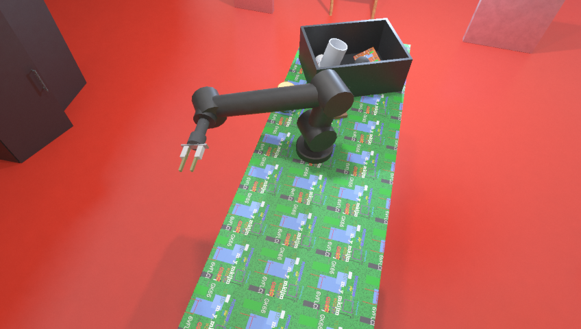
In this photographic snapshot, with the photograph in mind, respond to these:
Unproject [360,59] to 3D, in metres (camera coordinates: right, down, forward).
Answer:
(0.293, -0.439, 1.569)

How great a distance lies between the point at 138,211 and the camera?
7.106 ft

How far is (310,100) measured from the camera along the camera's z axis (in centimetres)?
122.0

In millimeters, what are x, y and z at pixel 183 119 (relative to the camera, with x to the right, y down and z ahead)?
(-745, -312, 2613)

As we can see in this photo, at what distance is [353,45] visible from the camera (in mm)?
1763

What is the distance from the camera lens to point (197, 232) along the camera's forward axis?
2.09 metres

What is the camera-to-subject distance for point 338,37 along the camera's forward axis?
1.71 m

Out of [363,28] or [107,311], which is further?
[107,311]

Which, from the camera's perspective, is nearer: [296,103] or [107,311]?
[296,103]

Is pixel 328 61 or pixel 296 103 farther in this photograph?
pixel 328 61

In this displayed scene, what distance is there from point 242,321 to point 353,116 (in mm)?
899

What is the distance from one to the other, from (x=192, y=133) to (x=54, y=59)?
1774 mm

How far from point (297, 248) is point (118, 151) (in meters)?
1.72

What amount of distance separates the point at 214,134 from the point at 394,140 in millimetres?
1409

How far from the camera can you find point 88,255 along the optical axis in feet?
6.56

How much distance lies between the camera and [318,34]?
1678 mm

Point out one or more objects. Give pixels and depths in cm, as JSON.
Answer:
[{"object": "mug", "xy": [334, 53], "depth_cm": 156.3}]

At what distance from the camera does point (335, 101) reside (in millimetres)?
1178
